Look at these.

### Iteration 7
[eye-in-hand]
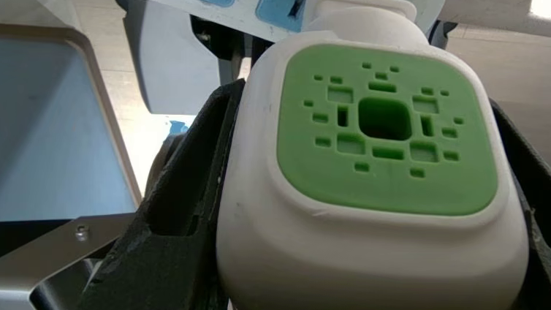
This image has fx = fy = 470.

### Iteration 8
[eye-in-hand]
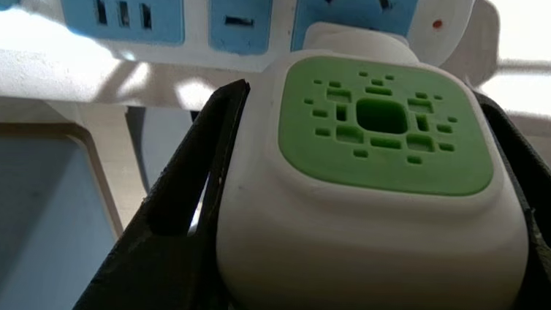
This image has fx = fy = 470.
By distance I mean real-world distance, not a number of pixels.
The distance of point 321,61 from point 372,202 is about 3.1 centimetres.
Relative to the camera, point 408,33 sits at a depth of 11.9 centimetres.
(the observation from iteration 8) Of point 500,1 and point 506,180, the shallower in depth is point 506,180.
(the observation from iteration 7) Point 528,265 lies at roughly 8.0 centimetres from the camera.
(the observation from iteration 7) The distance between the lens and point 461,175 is 7.7 centimetres.
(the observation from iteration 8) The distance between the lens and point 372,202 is 7.0 centimetres.
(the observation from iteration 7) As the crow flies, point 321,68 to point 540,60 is 125.0 centimetres.
